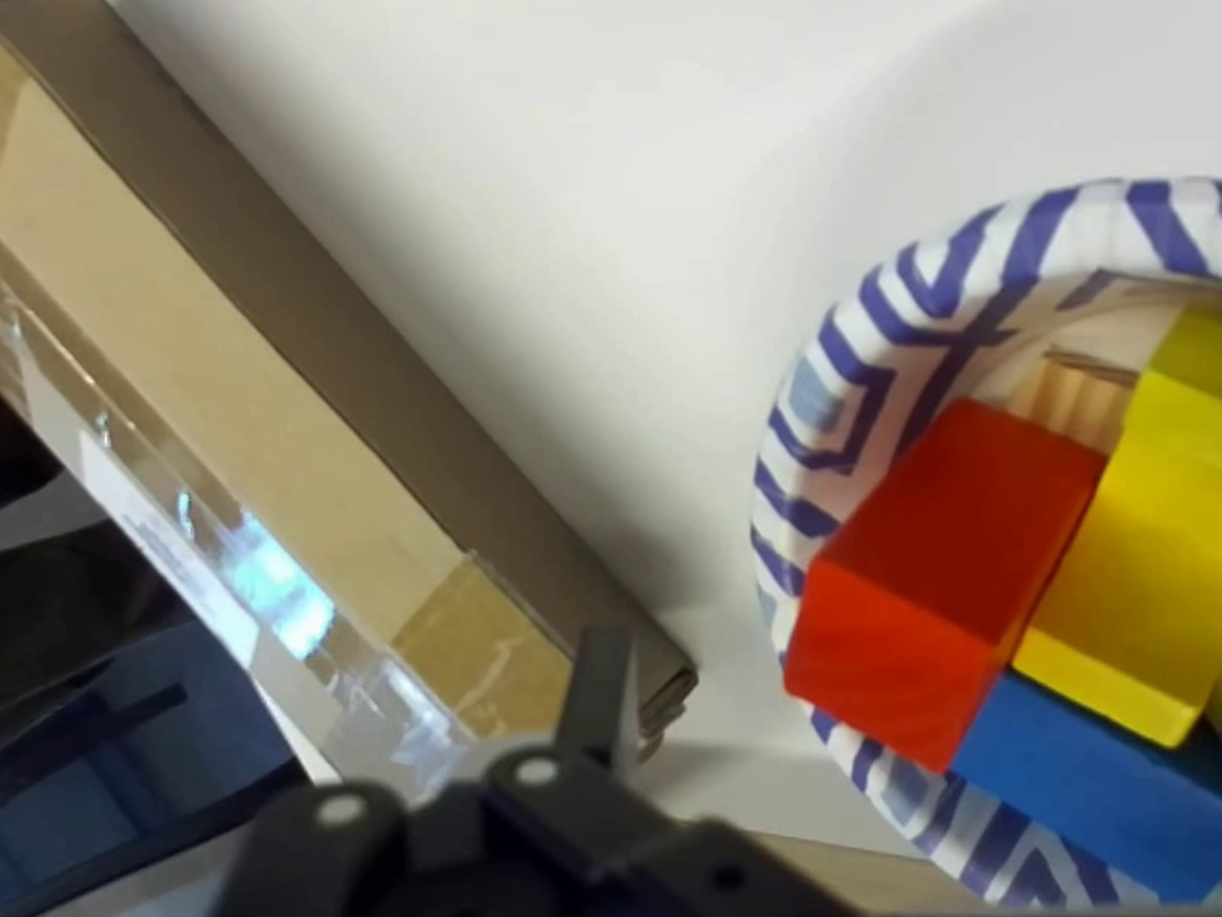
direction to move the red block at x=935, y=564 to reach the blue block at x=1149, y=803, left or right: right
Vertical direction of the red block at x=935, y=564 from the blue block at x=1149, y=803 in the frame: up
